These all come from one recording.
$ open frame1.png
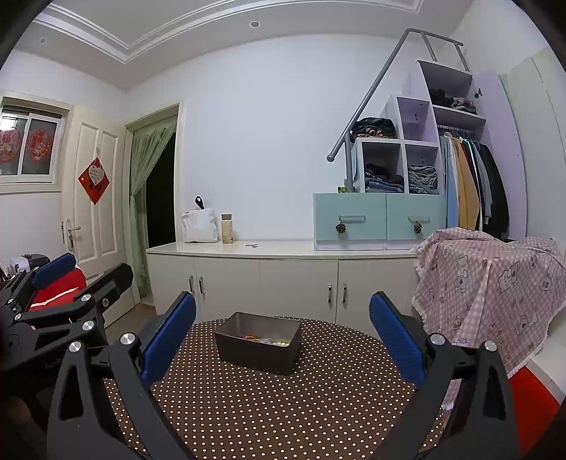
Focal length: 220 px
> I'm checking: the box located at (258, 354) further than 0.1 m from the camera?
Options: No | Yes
Yes
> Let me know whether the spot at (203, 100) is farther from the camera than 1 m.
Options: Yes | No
Yes
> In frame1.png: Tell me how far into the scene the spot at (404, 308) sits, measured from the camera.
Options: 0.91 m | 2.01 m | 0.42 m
0.91 m
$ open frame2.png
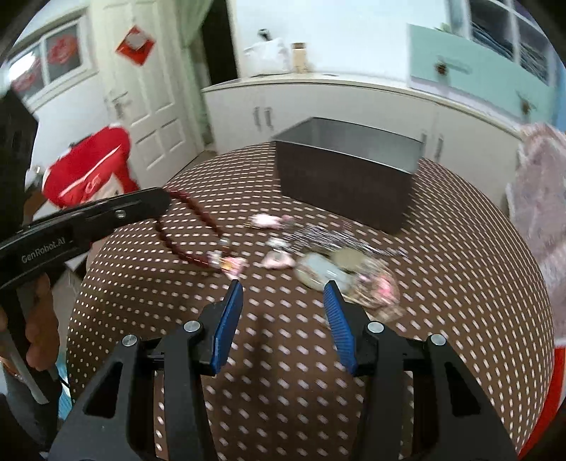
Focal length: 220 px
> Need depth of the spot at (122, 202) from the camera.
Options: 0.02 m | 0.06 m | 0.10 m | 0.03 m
0.10 m
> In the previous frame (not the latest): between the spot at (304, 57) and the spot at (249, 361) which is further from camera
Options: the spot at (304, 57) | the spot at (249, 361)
the spot at (304, 57)
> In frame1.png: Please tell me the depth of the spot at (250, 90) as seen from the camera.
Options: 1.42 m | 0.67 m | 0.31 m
1.42 m
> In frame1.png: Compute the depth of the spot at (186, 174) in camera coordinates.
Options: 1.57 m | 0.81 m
1.57 m
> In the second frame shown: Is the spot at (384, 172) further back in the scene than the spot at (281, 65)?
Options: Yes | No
No
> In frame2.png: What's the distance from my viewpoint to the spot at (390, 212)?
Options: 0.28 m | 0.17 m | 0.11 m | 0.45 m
0.17 m
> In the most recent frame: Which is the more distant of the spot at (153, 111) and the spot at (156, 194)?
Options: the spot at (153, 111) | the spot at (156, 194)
the spot at (153, 111)
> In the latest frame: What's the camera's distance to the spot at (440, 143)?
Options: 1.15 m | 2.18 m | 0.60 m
0.60 m
